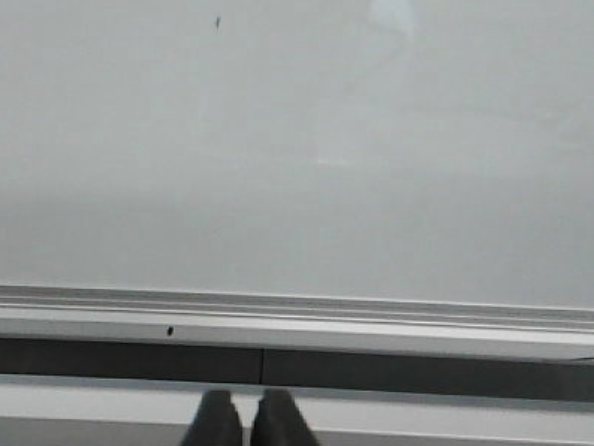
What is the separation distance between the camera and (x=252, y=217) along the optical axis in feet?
0.917

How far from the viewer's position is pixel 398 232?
282 millimetres

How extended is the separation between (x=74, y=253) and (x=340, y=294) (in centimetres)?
10.4

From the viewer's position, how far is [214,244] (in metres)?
0.282

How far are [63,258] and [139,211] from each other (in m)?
0.035

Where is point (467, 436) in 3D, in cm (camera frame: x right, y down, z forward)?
(6.0, 7.6, 26.6)

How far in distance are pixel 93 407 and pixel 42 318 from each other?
42 mm

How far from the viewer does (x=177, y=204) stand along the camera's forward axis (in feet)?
0.903

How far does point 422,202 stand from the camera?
0.279 metres

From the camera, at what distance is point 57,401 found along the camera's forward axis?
256 mm

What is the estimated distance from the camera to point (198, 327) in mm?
263

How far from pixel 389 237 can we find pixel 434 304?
3.0 centimetres

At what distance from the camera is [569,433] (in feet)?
0.891

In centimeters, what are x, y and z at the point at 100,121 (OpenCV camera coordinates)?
(-7.1, -3.6, 26.3)

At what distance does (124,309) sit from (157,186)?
0.049 meters

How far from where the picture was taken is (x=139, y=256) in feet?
0.920

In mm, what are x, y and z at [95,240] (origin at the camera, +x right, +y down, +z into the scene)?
(-77, 7, 276)

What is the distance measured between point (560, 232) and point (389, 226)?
6.3 centimetres
